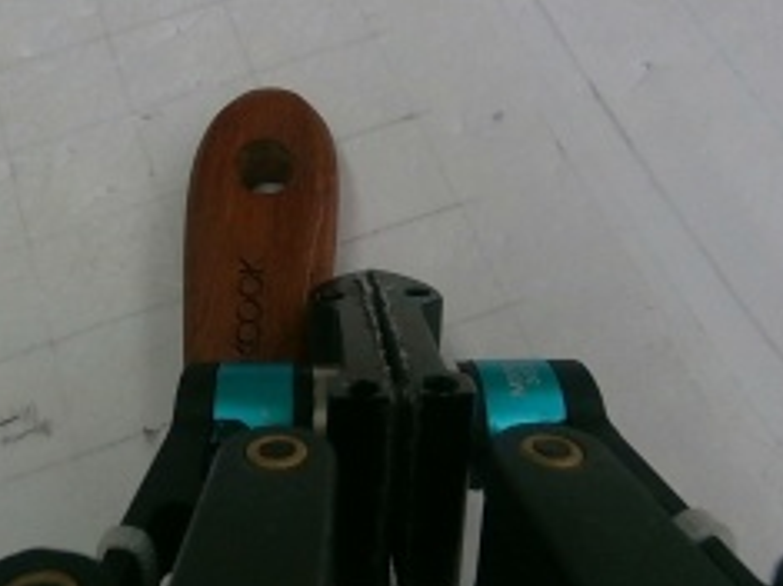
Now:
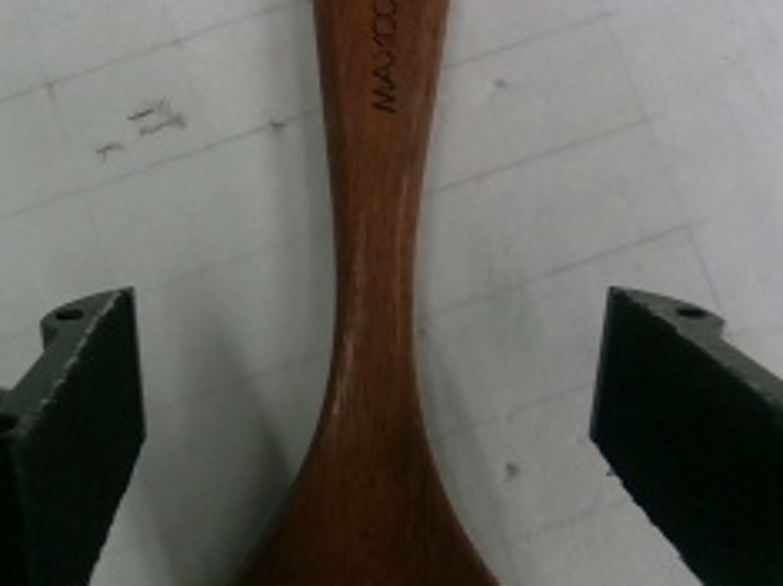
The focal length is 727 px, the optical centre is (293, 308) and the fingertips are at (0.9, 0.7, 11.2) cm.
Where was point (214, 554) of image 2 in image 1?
out of view
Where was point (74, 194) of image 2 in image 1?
out of view
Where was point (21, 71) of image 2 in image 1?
out of view
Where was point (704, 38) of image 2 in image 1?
[623, 326]
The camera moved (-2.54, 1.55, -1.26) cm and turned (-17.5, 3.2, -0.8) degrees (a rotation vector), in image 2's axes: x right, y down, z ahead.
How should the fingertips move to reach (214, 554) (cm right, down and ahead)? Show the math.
In image 1: out of view, so can't triangulate
Estimated depth: about 11.8 cm
Right of the camera = (x - centre x) * depth / focal length = (214 - 293) * 11.8 / 727 = -1.3 cm
Down from the camera = (y - centre y) * depth / focal length = (554 - 308) * 11.8 / 727 = 4.0 cm
Offset = (right, down, depth) - fingertips = (-1.3, 4.0, 11.8) - (0.9, 0.7, 11.2) = (-2.2, 3.3, 0.6) cm
Between the fingers? no
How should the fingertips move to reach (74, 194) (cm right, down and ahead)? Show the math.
In image 1: out of view, so can't triangulate
Estimated depth: about 12.2 cm
Right of the camera = (x - centre x) * depth / focal length = (74 - 293) * 12.2 / 727 = -3.7 cm
Down from the camera = (y - centre y) * depth / focal length = (194 - 308) * 12.2 / 727 = -1.9 cm
Offset = (right, down, depth) - fingertips = (-3.7, -1.9, 12.2) - (0.9, 0.7, 11.2) = (-4.6, -2.6, 1.0) cm
Between the fingers? no
